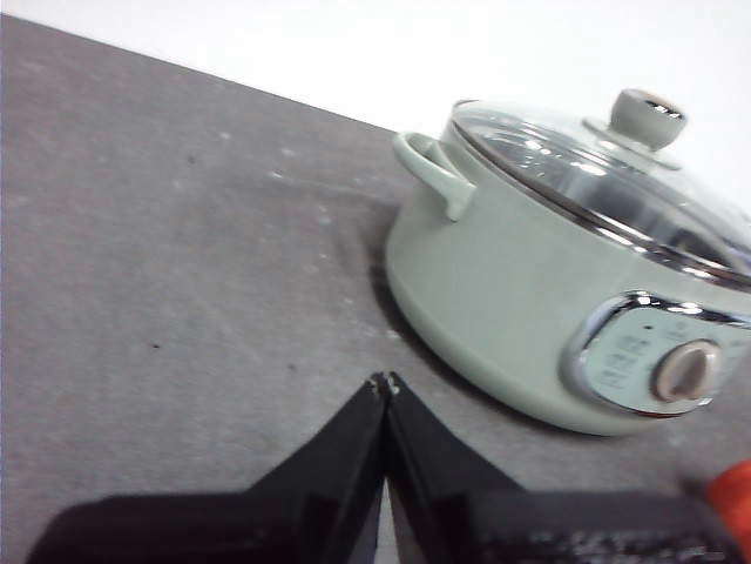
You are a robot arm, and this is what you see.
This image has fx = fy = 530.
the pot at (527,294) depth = 296 mm
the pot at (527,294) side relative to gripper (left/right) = right
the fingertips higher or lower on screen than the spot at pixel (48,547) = higher
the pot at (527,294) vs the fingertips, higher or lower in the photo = higher
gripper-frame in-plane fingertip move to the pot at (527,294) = right: 80 mm, then down: 38 mm
